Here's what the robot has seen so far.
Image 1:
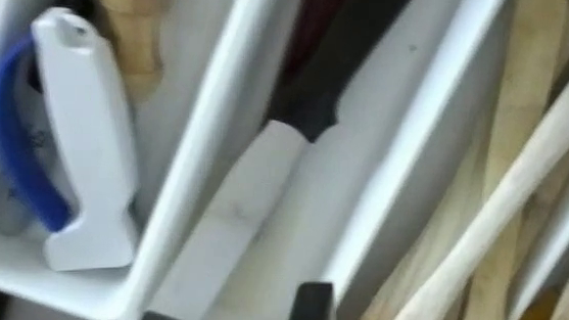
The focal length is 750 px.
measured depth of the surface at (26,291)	417 mm
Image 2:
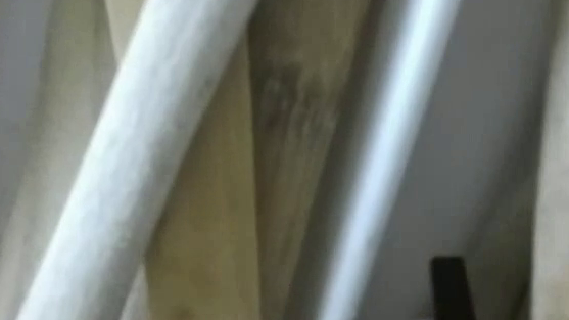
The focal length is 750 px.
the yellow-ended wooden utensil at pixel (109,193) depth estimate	125 mm
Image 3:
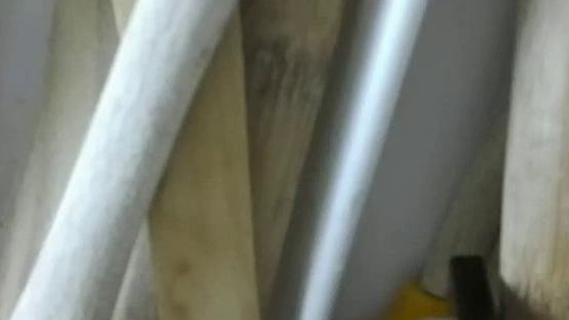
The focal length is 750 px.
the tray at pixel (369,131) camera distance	149 mm
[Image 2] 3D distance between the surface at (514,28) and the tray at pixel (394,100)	41 mm
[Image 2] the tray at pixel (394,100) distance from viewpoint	135 mm
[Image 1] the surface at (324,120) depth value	371 mm
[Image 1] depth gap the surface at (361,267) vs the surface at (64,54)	62 mm
